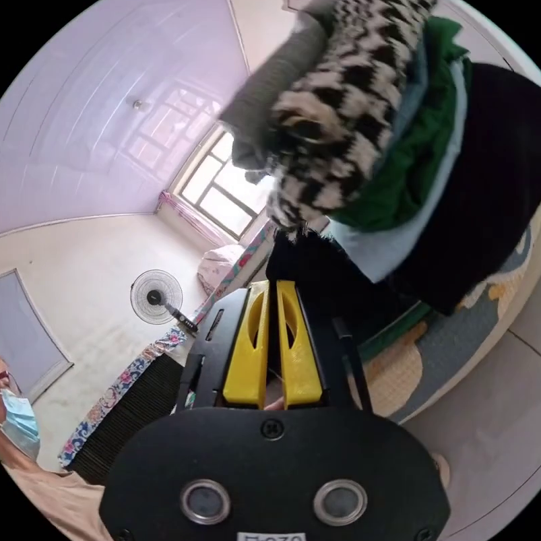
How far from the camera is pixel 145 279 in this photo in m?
1.77

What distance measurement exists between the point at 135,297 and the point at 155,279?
0.29 metres

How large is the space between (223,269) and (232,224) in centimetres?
179.5

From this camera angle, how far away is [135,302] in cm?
170.1

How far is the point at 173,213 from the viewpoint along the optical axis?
455.0 centimetres

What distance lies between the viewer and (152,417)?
1163mm

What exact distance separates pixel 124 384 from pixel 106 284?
1537 millimetres

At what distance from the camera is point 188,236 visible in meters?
4.61

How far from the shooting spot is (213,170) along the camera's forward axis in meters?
4.52

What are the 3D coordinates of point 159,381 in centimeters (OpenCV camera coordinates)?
(-110.0, 104.5, 148.4)

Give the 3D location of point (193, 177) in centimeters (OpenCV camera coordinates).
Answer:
(-207.4, -250.5, 462.7)

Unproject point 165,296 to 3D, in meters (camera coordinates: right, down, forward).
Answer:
(-1.126, 0.252, 1.868)

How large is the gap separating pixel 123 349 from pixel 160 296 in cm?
73.5

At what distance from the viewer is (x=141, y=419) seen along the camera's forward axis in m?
1.08

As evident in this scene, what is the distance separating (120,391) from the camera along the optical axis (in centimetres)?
116.4

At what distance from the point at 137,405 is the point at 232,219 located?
4.30 meters

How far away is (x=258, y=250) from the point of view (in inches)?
81.57
